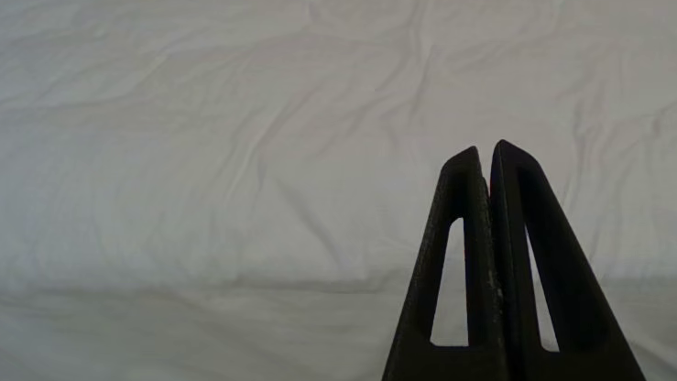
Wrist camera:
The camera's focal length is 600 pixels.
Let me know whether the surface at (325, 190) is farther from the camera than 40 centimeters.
yes

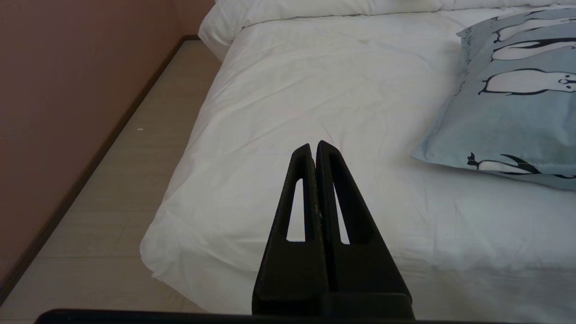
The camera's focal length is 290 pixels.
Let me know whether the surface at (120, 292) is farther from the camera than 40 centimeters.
yes

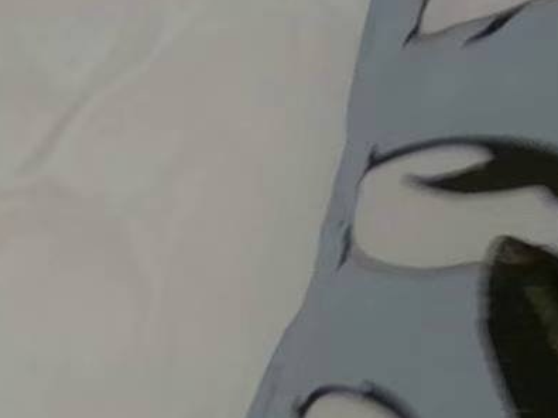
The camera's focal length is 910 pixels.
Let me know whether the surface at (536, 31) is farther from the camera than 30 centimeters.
yes

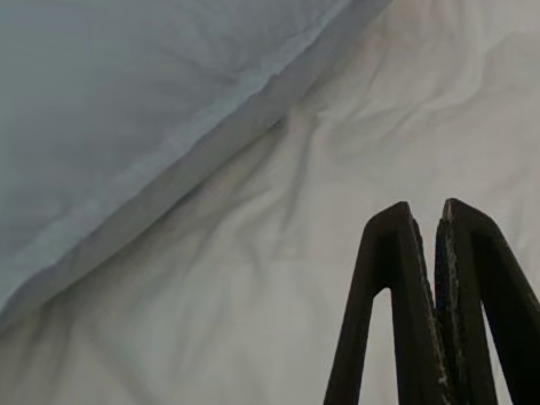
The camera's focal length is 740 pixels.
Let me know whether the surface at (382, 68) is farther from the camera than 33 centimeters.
yes

